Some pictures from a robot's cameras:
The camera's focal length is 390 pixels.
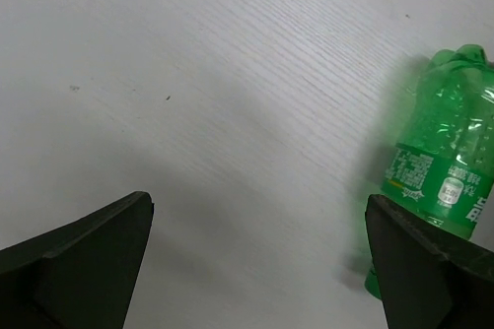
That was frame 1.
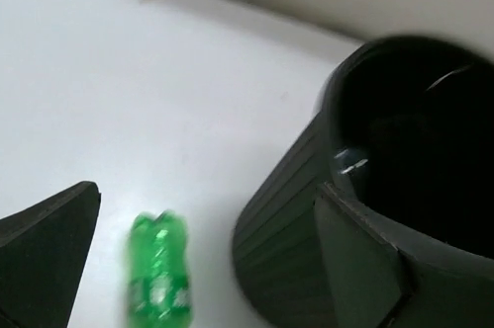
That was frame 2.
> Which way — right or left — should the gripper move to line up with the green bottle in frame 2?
left
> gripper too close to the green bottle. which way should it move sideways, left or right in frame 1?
left
